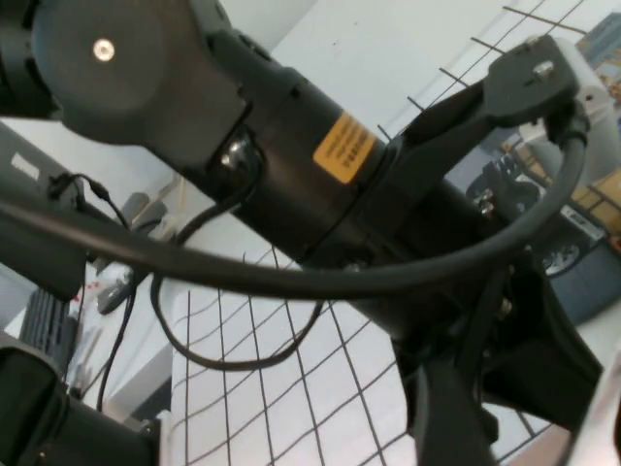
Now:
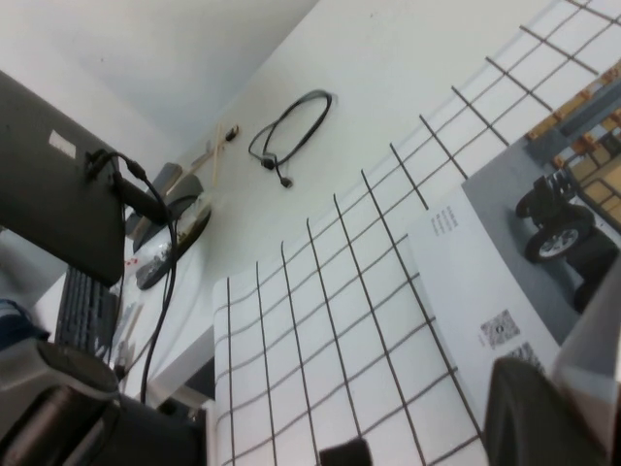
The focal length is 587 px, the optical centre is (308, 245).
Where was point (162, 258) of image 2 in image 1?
[124, 281]
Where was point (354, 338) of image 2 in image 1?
[312, 334]
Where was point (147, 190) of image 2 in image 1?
[112, 217]
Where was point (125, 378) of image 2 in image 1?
[81, 400]
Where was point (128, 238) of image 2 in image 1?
[90, 265]
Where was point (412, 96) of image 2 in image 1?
[371, 109]
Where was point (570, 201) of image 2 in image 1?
[516, 179]
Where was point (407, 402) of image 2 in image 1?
[362, 388]
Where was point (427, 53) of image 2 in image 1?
[385, 71]
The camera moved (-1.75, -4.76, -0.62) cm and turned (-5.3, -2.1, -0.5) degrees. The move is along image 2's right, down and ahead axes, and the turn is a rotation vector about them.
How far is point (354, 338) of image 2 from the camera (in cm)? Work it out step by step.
Match in image 1: (312, 334)
Lens distortion: small
Without the rotation = (312, 334) rotated by (5.3, 2.1, 0.5) degrees = (333, 279)
Disparity in y = 279 − 338 = -59 px
Pixels from centre = 279 − 245 = 34 px
Depth = (focal length × move down − pixels from centre × move ahead) / disparity = (587 × (-4.76) − 34 × (-0.62)) / (-59) = (-2794.12 − (-21.08)) / (-59) = -2773.04 / (-59) = 47.0 cm
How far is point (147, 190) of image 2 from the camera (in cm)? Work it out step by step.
Match in image 1: (112, 217)
Lens distortion: small
Without the rotation = (112, 217) rotated by (5.3, 2.1, 0.5) degrees = (135, 161)
Disparity in y = 161 − 190 = -29 px
Pixels from centre = 161 − 245 = -84 px
Depth = (focal length × move down − pixels from centre × move ahead) / disparity = (587 × (-4.76) − (-84) × (-0.62)) / (-29) = (-2794.12 − 52.08) / (-29) = -2846.2 / (-29) = 98.1 cm
